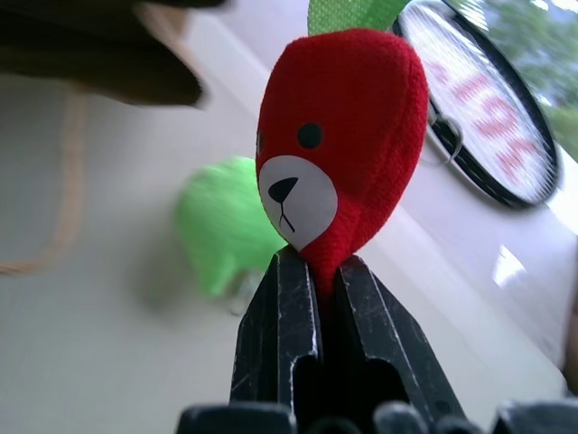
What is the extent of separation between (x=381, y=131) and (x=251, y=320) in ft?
0.150

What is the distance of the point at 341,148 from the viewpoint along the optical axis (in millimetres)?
76

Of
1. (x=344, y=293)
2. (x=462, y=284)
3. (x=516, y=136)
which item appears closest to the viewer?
(x=344, y=293)

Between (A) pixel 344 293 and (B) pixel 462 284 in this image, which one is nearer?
(A) pixel 344 293

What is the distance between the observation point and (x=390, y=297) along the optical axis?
7.0 cm

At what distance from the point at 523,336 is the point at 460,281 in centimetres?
9.7

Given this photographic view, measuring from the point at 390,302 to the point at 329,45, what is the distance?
5.5 centimetres

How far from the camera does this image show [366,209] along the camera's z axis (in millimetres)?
79

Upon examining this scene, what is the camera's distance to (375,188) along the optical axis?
7.7 cm

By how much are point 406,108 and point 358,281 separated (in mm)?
36

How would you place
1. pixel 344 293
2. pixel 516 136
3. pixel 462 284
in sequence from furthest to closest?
pixel 516 136 > pixel 462 284 > pixel 344 293

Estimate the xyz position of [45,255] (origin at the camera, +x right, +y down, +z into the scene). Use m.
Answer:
(-0.128, 0.021, 0.189)

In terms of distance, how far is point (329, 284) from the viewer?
7.8cm

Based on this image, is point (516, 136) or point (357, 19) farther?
point (516, 136)

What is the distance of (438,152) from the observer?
40.7 centimetres

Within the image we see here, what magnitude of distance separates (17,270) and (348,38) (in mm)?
196

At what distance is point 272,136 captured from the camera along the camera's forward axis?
8.4 cm

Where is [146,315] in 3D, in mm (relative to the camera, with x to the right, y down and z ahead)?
(-78, 56, 201)

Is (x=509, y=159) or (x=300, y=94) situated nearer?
(x=300, y=94)

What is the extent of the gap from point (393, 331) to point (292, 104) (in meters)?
0.052

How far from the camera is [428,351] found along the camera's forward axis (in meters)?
0.062

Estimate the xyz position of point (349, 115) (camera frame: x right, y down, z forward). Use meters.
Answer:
(0.014, -0.021, 0.075)

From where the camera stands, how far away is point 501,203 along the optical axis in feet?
1.417
